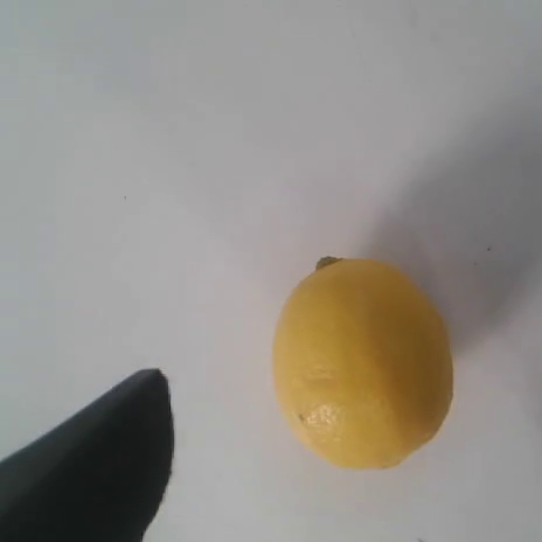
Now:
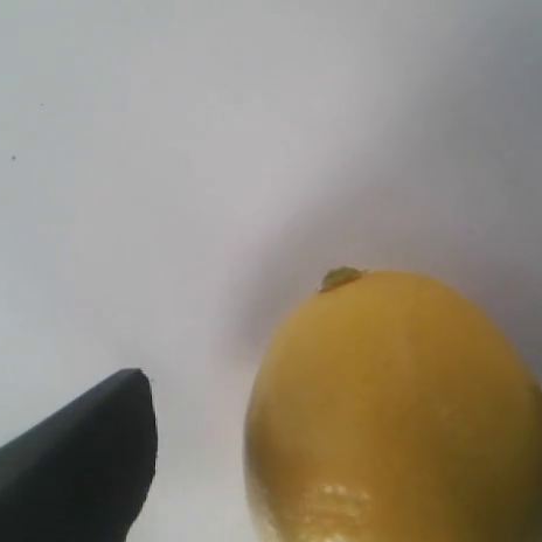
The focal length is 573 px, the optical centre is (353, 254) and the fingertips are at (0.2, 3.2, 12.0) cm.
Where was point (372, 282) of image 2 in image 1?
[344, 264]
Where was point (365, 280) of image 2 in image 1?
[340, 263]
